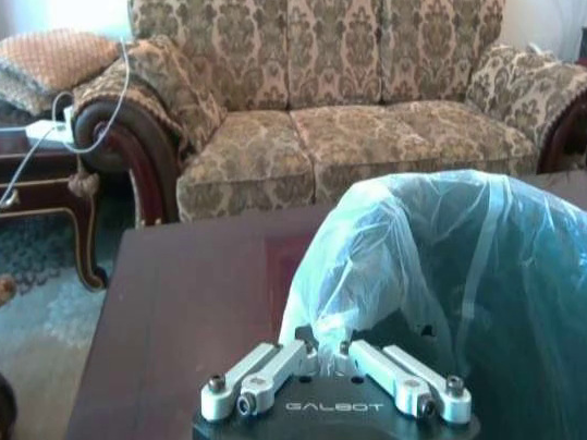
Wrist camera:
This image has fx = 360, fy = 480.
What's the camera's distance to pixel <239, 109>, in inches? ~70.6 in
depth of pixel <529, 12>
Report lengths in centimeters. ~234.3 cm
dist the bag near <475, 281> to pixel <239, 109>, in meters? ~1.641 m
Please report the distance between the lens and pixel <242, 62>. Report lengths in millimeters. ~1753 mm
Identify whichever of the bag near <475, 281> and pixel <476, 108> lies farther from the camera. Pixel <476, 108>
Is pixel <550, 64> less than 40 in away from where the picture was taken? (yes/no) No
